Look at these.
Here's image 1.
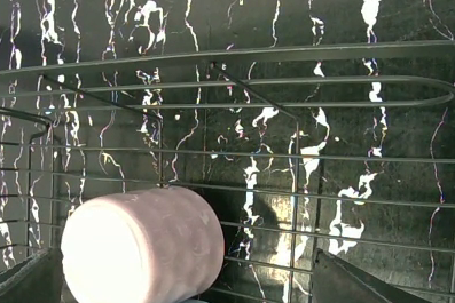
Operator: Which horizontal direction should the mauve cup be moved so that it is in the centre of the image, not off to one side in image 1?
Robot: right
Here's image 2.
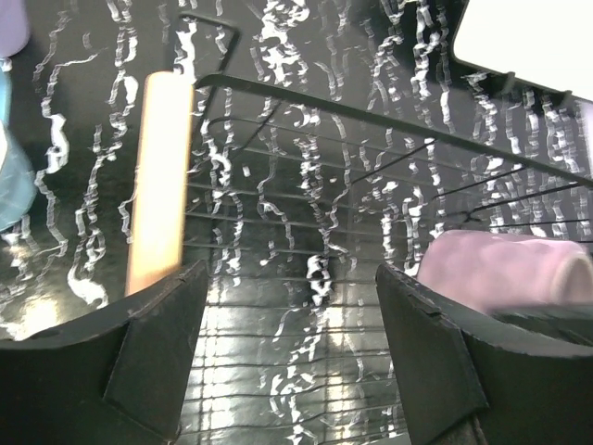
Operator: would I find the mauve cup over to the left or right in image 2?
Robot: right
